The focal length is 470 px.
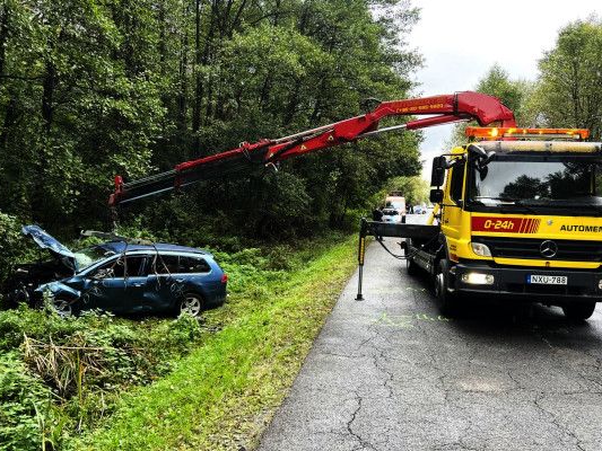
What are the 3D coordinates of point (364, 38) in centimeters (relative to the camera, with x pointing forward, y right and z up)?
(2215, 299, 883)

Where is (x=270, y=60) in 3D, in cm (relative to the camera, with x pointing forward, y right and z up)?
(1796, -116, 632)

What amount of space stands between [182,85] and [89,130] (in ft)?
20.9

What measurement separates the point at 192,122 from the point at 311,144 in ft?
40.4

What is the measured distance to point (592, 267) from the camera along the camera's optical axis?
6.91m

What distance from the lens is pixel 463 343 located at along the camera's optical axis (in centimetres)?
708

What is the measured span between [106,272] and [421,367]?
663 cm

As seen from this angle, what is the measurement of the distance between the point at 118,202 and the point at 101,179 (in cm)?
333

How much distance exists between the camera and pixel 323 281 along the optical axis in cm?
1245

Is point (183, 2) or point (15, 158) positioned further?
point (183, 2)

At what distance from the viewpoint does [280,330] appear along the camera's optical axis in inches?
300

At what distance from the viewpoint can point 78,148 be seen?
14.9m

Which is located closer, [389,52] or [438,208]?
[438,208]

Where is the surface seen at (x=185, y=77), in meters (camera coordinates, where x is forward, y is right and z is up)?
(20.03, -4.88, 6.30)

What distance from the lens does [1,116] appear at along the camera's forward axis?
48.9 ft

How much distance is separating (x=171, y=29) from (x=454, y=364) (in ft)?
58.0

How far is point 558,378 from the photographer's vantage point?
5794 millimetres

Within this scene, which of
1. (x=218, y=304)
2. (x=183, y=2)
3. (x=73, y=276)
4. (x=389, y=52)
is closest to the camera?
(x=73, y=276)

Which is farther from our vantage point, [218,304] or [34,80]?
[34,80]

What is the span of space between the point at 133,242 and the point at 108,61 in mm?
6303

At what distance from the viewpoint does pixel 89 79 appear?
13.7 m

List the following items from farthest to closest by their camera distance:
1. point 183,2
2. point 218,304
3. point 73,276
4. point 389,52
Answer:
point 389,52 > point 183,2 > point 218,304 > point 73,276

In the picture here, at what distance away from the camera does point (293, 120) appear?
2196 cm
